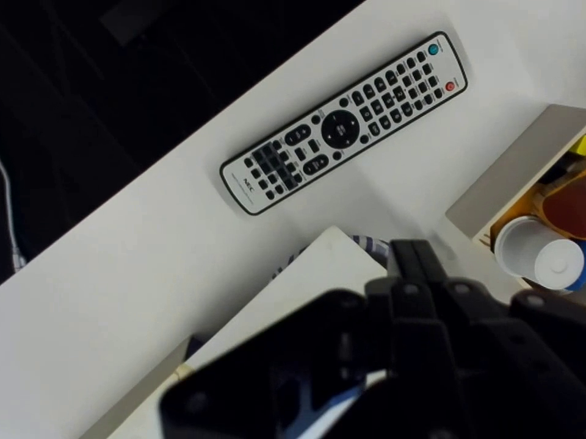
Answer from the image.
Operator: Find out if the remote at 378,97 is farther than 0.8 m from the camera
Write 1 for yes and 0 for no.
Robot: 0
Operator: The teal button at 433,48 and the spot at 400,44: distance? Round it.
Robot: 0.03 m
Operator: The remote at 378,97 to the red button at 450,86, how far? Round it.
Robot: 0.06 m
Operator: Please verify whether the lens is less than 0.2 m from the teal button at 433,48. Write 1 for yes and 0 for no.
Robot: 0
